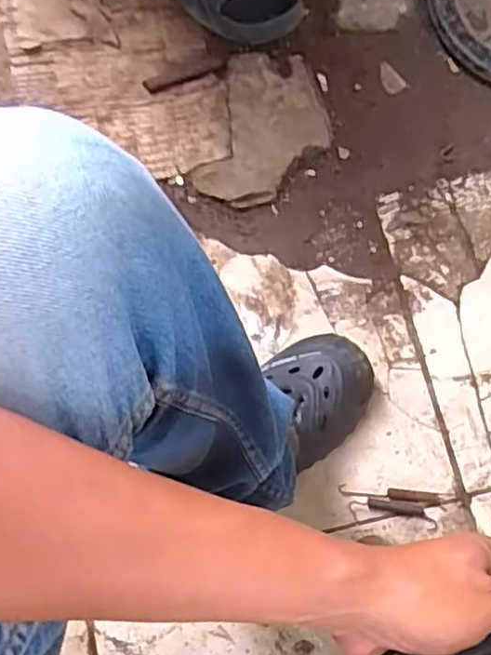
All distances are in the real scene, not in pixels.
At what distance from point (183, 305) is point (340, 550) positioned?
0.15 meters

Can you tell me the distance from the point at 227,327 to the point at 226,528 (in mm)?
171

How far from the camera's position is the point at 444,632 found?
0.28m

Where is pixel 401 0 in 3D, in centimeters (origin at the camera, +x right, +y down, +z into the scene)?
(21.3, -41.1, 96.1)

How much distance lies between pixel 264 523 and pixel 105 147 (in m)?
0.17

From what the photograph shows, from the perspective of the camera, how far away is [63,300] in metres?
0.29

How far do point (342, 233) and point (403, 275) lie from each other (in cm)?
9.4

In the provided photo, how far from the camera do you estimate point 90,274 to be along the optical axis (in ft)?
0.95

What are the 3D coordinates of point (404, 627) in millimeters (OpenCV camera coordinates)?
(73, 139, 280)

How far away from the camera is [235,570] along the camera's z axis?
277 mm

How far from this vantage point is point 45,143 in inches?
11.65

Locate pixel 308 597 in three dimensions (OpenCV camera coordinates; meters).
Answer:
(0.028, 0.123, 0.283)

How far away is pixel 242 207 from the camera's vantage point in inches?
33.92

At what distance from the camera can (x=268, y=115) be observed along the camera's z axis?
2.943ft

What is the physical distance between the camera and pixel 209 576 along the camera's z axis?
0.899 ft

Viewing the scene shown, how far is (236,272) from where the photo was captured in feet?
2.73
